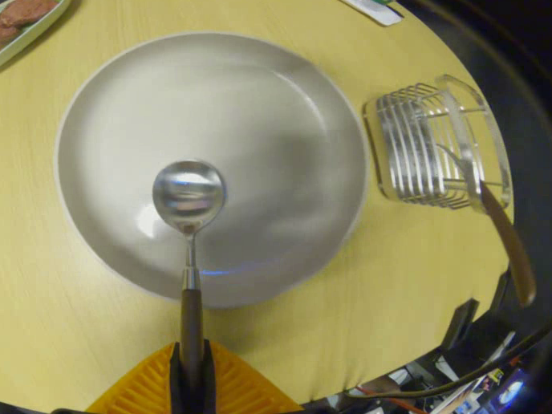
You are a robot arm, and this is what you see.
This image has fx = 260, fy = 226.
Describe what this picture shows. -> A metal spoon with a dark handle is held over a large, empty grey plate on a light wood table, with a wire holder containing a brown-handled utensil to the right and part of a dish of reddish-brown food at the top left.
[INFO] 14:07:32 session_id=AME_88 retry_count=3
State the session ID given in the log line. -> The session ID is AME_88.
So how much further back is the spot at 302,200 than the spot at 76,174, then? -> 64 mm
Straight-line distance, the plate near 270,95 to the spoon near 190,223? -> 126 mm
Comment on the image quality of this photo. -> The photo is somewhat soft and grainy, with light reflections visible on the shiny surfaces.
What's the camera's distance to the spoon near 190,223? -> 161 mm
Are the camera and the plate near 270,95 separated by more than 400 mm? (yes/no) -> no
